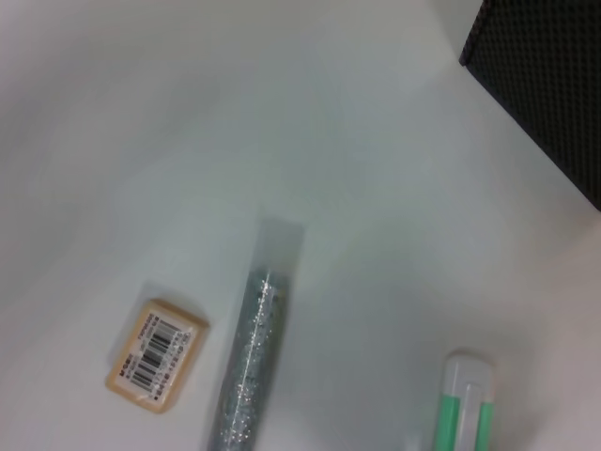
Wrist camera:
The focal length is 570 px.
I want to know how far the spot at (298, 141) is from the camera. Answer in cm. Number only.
20.4
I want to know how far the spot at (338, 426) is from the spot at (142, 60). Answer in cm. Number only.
14.9
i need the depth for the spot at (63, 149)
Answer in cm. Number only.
21.3
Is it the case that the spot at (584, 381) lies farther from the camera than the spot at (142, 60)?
no
